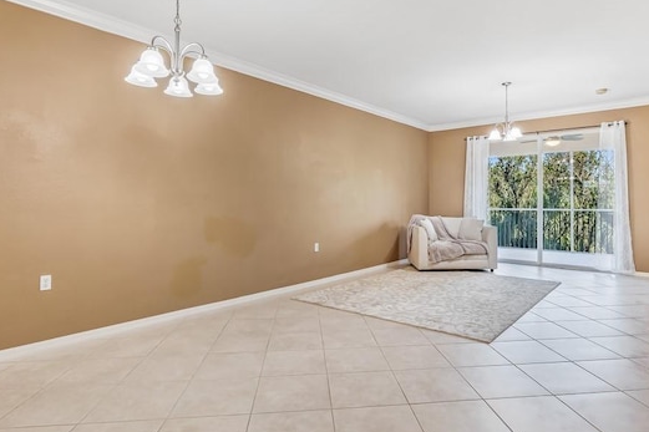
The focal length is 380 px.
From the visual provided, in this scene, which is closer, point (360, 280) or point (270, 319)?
point (270, 319)

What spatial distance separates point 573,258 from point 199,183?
19.3ft

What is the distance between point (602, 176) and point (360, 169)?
12.3ft

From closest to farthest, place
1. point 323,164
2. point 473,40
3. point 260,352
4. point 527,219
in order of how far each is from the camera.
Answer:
point 260,352 → point 473,40 → point 323,164 → point 527,219

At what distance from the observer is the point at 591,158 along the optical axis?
18.9ft

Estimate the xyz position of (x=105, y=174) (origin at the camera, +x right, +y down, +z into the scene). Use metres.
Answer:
(-1.83, -0.35, 3.27)

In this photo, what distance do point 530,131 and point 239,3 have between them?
550cm

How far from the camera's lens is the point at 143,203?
3508mm

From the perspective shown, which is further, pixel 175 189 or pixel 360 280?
pixel 360 280

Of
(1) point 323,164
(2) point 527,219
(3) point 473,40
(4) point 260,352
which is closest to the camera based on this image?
(4) point 260,352

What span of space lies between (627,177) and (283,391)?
5926mm

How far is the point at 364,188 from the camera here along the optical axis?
5.94 metres

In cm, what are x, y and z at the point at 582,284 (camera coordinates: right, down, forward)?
(342, 90, 486)

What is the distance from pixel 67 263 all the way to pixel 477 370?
10.4 feet

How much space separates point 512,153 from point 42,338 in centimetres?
693

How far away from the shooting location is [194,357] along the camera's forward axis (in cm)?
280

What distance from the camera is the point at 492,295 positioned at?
4.32 meters

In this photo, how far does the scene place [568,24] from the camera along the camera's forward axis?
304cm

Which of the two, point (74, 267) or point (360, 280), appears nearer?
point (74, 267)

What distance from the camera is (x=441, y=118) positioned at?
22.4 ft

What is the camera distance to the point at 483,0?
271 centimetres

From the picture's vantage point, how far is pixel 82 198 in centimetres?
316

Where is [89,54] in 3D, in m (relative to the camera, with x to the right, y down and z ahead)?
(-1.92, -1.33, 3.15)
